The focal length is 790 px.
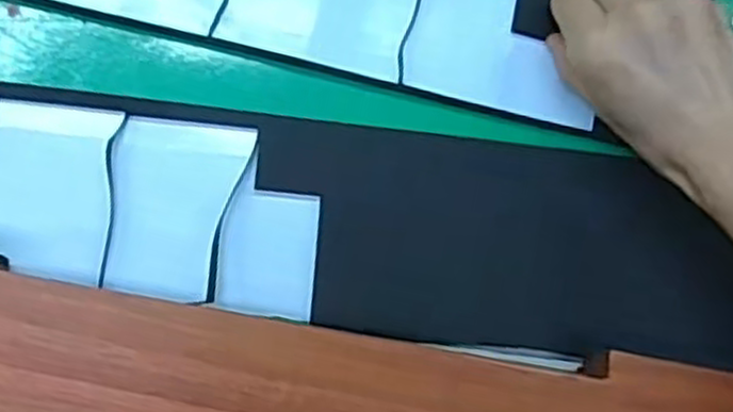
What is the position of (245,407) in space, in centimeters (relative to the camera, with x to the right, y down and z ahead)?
(-4.6, 7.4, 28.9)

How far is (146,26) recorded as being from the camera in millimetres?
389

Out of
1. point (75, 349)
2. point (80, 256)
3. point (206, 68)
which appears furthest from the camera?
point (206, 68)

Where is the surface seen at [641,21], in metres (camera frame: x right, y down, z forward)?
(0.112, -0.077, 0.351)

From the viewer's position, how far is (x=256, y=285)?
1.190ft

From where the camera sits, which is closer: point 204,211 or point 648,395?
point 648,395

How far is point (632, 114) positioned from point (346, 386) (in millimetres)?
170

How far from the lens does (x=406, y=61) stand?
0.406 metres

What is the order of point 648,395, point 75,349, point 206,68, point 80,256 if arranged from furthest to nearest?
point 206,68 → point 80,256 → point 648,395 → point 75,349

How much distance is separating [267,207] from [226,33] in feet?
0.312

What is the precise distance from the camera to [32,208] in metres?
0.353

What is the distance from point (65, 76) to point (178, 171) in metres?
0.081

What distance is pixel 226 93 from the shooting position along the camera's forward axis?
38.8cm

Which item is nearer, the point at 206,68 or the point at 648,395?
the point at 648,395

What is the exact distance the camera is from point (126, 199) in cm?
36.0

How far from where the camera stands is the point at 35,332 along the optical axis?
0.284 metres

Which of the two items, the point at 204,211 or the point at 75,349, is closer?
the point at 75,349

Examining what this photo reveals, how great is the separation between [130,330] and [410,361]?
4.20 inches

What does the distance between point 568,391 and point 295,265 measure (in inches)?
5.01

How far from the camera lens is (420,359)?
0.307 meters

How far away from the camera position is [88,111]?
0.372m

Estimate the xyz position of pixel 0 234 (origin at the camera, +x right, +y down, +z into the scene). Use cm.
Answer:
(-17.1, 1.3, 34.8)

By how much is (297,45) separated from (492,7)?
0.340ft
